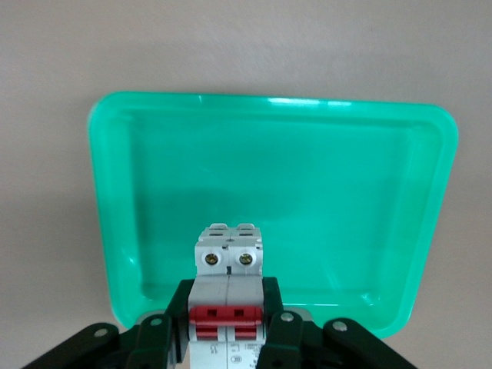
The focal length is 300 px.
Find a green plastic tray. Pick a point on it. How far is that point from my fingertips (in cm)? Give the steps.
Where the fingertips would meet: at (228, 294), depth ≈ 16.4 cm
Green plastic tray: at (340, 181), depth ≈ 30.9 cm
Ahead = object depth - fingertip depth = 30.9 - 16.4 = 14.5 cm
Right of the fingertips ≈ 10.8 cm
Down from the fingertips ≈ -6.5 cm
Straight-line distance = √(ahead² + right² + down²) = √(14.5² + 10.8² + (-6.5)²) = 19.2 cm
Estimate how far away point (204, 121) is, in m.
0.287
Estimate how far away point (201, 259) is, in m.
0.155
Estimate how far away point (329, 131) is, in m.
0.293
